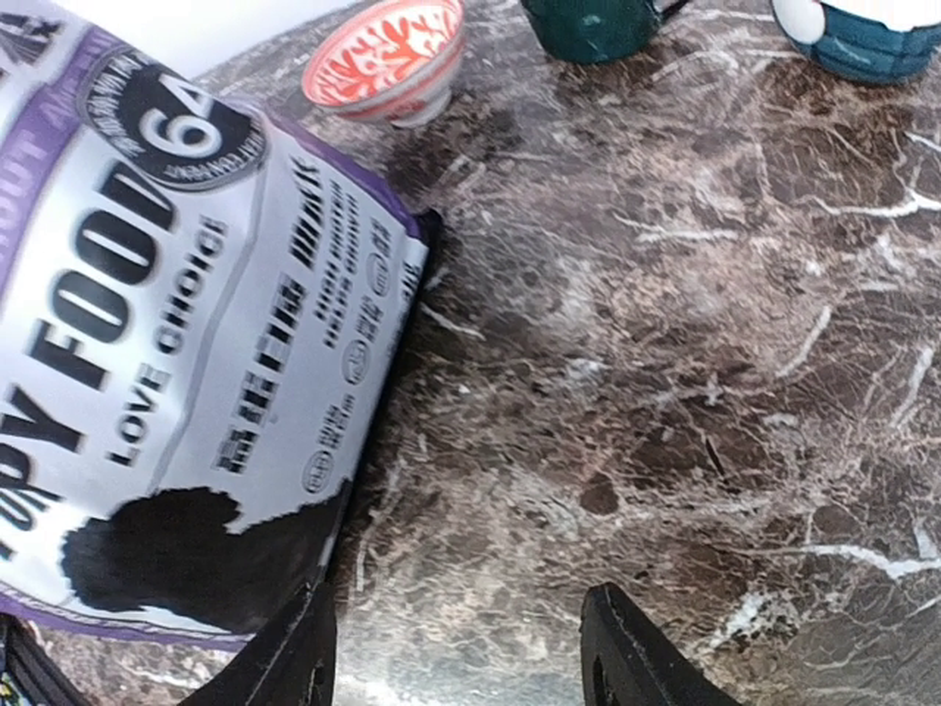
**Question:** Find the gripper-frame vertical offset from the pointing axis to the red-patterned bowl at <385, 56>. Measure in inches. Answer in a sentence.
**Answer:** The up/down offset of the red-patterned bowl at <385, 56> from the tool axis, in the end effector's frame, is 5.7in up.

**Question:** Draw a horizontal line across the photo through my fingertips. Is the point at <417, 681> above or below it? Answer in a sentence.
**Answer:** The point at <417, 681> appears below the fingertips in the photo.

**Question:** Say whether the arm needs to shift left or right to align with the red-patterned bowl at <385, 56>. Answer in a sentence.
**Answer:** In this image, the red-patterned bowl at <385, 56> sits on the gripper's left.

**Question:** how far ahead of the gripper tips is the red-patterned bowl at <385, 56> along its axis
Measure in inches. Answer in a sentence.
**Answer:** Along the tool axis, the red-patterned bowl at <385, 56> sits beyond the tool tip by 12.6in.

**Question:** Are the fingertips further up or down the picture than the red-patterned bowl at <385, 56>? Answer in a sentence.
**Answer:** In the picture, the fingertips appear further down.

